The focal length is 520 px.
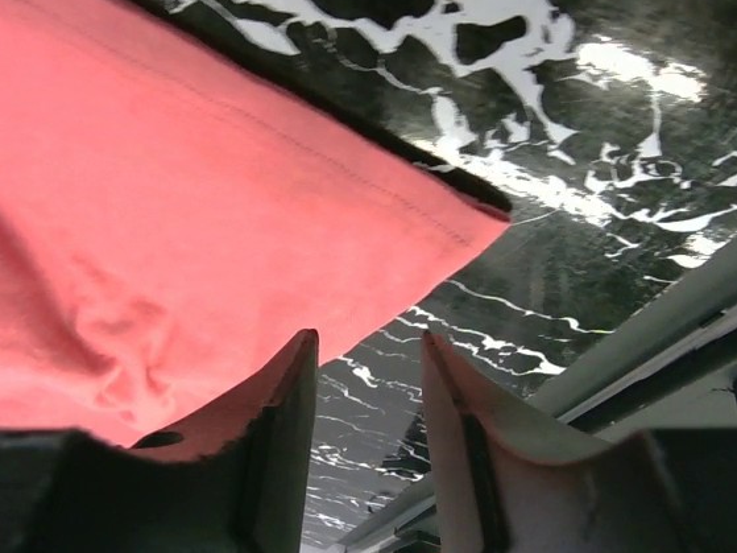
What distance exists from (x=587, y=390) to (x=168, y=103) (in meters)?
0.220

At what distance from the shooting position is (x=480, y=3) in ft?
0.369

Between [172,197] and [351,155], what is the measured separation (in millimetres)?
77

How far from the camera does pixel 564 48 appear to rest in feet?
0.380

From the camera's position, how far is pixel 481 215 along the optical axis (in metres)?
0.155

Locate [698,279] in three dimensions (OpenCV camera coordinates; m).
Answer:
(0.116, 0.001, 0.179)

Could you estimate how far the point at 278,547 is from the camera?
91 millimetres

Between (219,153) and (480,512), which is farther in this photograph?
(219,153)

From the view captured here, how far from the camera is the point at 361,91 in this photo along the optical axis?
0.138m

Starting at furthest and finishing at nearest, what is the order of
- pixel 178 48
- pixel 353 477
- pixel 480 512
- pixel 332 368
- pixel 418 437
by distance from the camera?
pixel 353 477 → pixel 418 437 → pixel 332 368 → pixel 178 48 → pixel 480 512

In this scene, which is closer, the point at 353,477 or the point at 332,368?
the point at 332,368

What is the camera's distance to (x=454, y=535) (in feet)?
0.310

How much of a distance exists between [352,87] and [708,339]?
171mm

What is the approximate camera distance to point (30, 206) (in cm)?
22.0

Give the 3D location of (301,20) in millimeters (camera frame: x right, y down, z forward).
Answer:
(-16, -62, 126)

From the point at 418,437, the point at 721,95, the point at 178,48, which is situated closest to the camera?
the point at 721,95

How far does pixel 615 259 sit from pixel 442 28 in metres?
0.092

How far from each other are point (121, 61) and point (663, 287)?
181mm

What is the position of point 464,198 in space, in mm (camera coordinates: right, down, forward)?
(29, -23, 155)

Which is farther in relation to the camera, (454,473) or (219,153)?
(219,153)

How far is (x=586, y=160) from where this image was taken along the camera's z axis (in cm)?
13.8

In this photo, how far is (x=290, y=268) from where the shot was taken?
209mm

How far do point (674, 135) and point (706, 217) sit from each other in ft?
0.103
